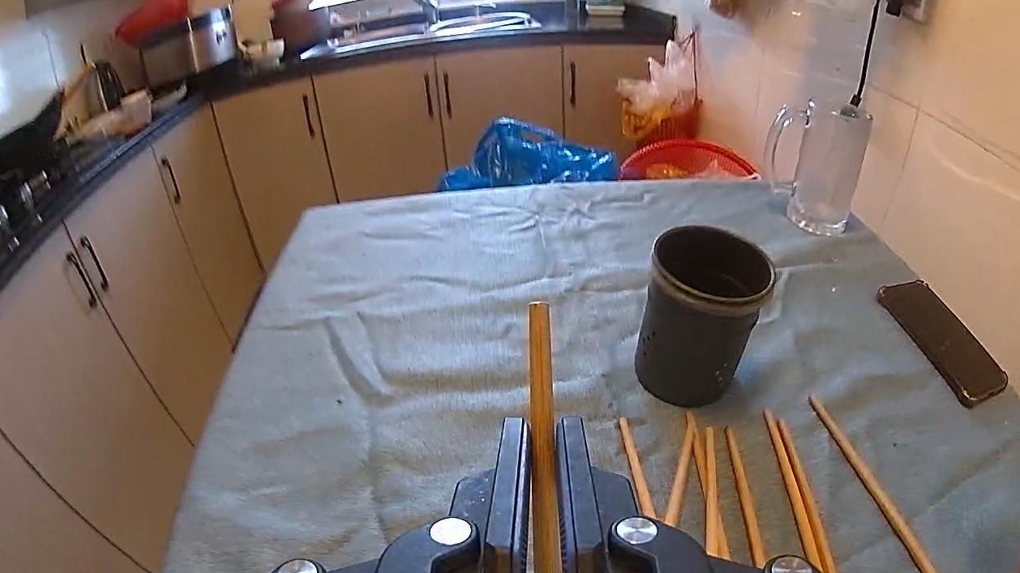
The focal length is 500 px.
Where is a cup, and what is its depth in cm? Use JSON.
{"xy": [707, 317], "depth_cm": 28.2}
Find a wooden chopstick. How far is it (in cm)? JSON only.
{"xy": [860, 467], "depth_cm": 28.0}
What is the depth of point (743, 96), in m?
1.011
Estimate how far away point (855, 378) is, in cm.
34.8
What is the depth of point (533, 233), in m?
0.518
